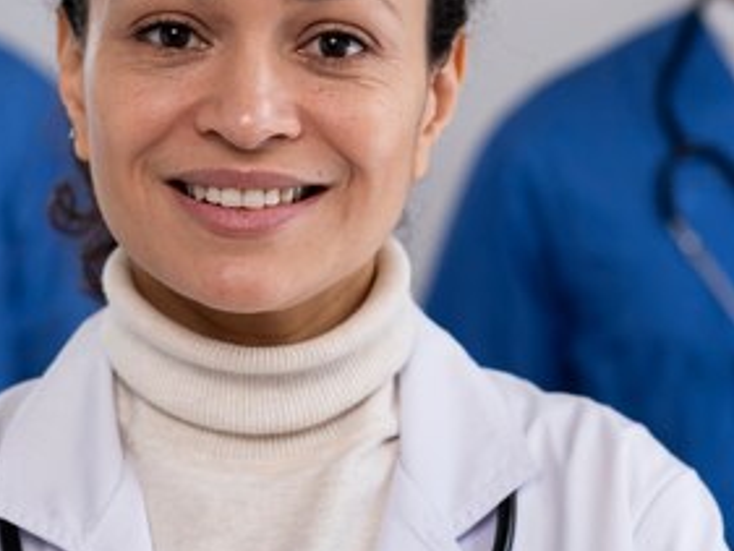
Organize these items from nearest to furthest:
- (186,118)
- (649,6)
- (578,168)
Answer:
(186,118), (578,168), (649,6)

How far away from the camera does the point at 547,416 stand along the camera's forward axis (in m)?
1.21

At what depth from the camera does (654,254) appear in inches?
82.3

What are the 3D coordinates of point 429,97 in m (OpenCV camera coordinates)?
(0.03, -0.10, 1.22)

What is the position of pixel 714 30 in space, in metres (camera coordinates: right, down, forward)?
(0.35, -0.24, 2.22)

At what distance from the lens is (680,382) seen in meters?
2.06

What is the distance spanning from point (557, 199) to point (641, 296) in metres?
0.13

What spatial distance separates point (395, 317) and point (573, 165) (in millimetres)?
970

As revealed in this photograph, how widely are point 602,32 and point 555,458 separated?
142 cm

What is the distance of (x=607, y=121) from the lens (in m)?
2.16

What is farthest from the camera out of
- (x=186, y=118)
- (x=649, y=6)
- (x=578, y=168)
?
(x=649, y=6)

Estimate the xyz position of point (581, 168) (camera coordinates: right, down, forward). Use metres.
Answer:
(0.21, -0.10, 2.14)

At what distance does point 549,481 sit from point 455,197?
4.60ft

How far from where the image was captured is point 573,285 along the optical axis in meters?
2.14

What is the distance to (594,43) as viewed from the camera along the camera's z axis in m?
2.55

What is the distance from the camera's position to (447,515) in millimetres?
1163

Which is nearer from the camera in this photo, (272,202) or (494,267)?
(272,202)

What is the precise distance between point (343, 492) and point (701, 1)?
1.20 m

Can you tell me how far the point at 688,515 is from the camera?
45.2 inches

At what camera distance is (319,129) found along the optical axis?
1.11m

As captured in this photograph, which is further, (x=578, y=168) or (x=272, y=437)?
(x=578, y=168)

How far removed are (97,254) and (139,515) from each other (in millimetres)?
218

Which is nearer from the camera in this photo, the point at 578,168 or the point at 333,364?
the point at 333,364
